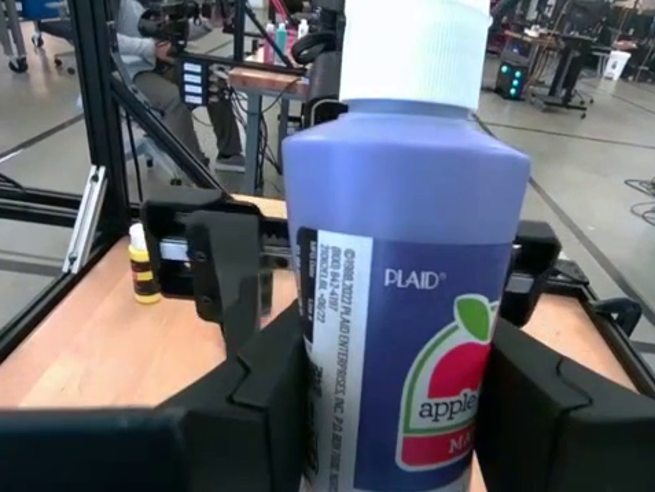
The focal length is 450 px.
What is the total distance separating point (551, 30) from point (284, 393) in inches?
254.32

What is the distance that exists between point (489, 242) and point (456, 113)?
0.02 metres

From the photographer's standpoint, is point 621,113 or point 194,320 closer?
point 194,320

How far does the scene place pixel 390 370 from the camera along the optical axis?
7.6cm

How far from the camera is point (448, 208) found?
0.230ft

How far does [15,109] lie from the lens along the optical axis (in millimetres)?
3418

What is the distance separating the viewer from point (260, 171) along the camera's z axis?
203.9 cm

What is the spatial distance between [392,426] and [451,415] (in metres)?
0.01

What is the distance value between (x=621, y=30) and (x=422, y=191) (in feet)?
22.44

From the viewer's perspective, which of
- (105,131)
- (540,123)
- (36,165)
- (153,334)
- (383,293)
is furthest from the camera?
(540,123)

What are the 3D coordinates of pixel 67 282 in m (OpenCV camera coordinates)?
(-0.332, 0.047, 0.582)

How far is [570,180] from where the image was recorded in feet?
12.09

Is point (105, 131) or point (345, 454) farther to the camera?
point (105, 131)

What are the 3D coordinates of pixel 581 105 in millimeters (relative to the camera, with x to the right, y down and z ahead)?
(3357, -1859, 5708)

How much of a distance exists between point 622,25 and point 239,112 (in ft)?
17.86

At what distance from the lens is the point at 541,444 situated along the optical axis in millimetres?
64

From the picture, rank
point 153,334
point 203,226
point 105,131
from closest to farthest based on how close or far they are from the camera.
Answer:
point 203,226
point 153,334
point 105,131

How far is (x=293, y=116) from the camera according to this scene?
11.449ft

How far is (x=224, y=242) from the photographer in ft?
0.58

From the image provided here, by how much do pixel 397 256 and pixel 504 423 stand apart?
35mm

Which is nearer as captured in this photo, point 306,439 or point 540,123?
point 306,439

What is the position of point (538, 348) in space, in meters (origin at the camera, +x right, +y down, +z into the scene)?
(0.037, 0.018, 0.077)

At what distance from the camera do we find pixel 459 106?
7.8 centimetres
